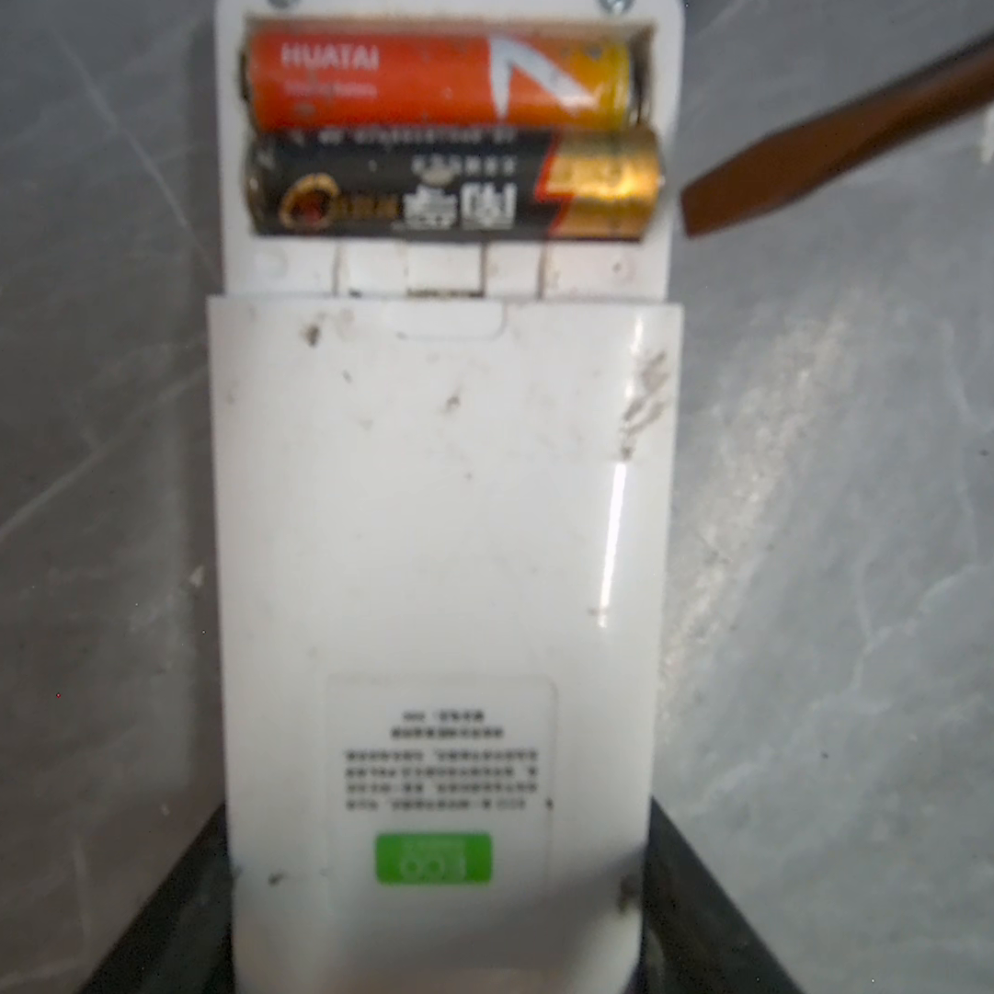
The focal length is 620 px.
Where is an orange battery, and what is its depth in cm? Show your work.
Position in the image: (322, 78)
Edges: (245, 78), (638, 78)
Apparent size = 638 - 245 = 393 px
True size ≈ 4.4 cm
Depth = focal length · true size / apparent size = 620 · 4.4 / 393 = 6.9 cm
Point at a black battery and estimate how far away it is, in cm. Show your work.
Position in the image: (395, 181)
Edges: (246, 184), (661, 182)
Apparent size = √((661 - 246)² + (184 - 182)²) = 415 px
True size ≈ 4.6 cm
Depth = focal length · true size / apparent size = 620 · 4.6 / 415 = 6.9 cm
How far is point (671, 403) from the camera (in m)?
0.072
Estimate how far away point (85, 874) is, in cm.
10.0
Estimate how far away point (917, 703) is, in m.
0.094
